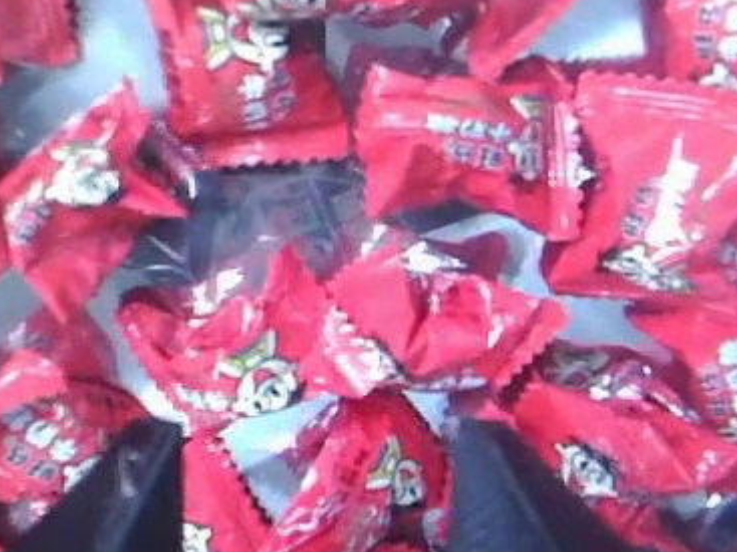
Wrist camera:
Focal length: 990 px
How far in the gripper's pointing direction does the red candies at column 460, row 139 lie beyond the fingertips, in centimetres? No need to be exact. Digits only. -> 4
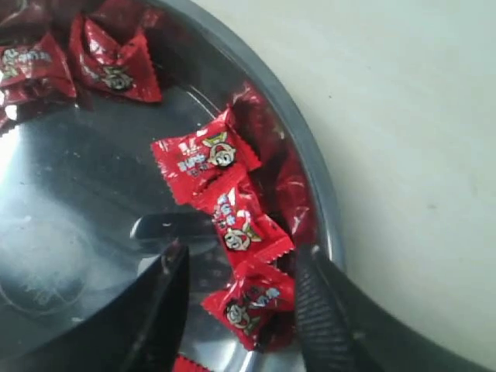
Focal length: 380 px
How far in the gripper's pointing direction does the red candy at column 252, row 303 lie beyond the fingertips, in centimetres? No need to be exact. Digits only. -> 2
